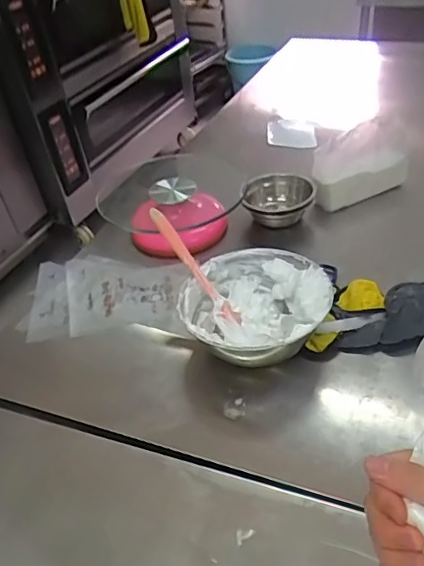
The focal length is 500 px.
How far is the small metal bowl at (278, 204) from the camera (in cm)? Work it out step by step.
Endpoints: (242, 201), (314, 201)
Actual size ≈ 14.5 cm
Size in pixels = 314 - 242 = 72 px
Depth = focal length · actual size / size in pixels = 500 · 14.5 / 72 = 100.7 cm
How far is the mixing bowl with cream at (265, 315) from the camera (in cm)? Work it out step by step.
Endpoints: (177, 307), (331, 307)
Actual size ≈ 23.5 cm
Size in pixels = 331 - 177 = 154 px
Depth = focal length · actual size / size in pixels = 500 · 23.5 / 154 = 76.3 cm
